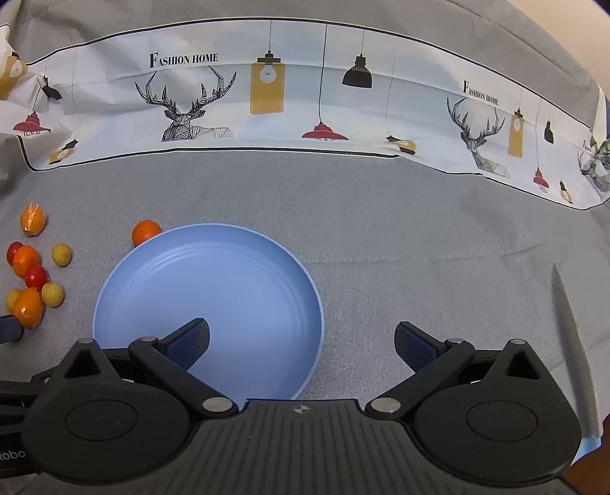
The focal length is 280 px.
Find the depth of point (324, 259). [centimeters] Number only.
30.3
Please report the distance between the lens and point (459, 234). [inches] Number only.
14.2
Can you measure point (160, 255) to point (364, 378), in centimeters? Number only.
22.6
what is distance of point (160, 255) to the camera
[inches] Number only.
10.3
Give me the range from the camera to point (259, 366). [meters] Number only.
0.218
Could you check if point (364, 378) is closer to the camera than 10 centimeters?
Nope
